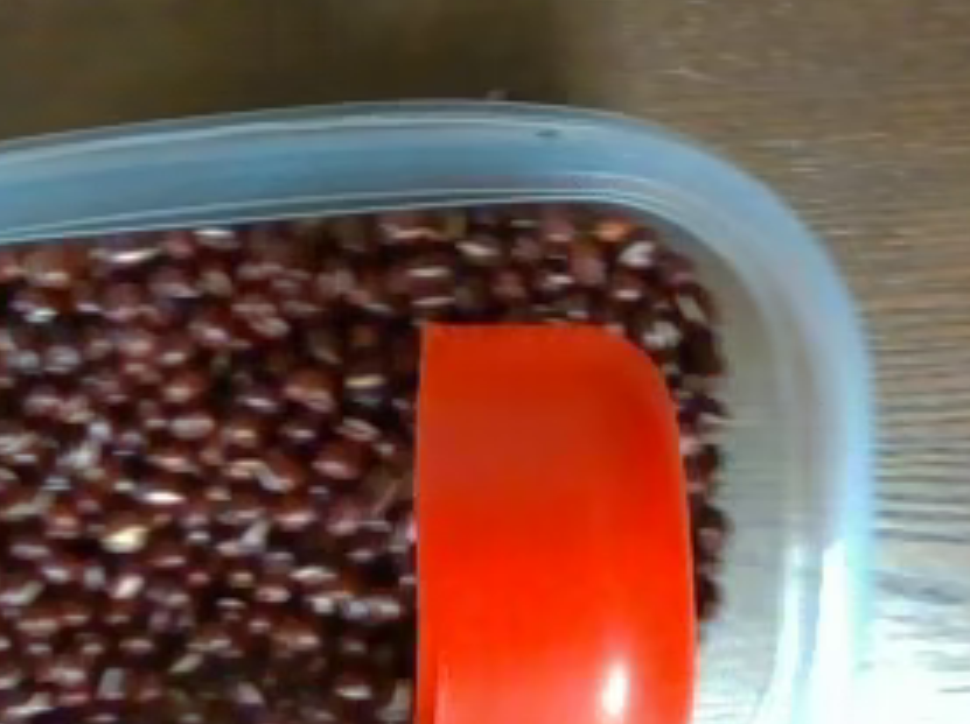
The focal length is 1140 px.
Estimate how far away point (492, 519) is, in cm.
11.6
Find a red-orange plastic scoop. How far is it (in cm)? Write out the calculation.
Location: (551, 501)
Endpoints: (421, 564), (688, 564)
Apparent size = 688 - 421 = 267 px
Real size ≈ 2.8 cm
Distance from the camera = focal length · real size / apparent size = 1140 · 2.8 / 267 = 12.0 cm
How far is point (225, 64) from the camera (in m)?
0.206
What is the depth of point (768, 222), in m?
0.145
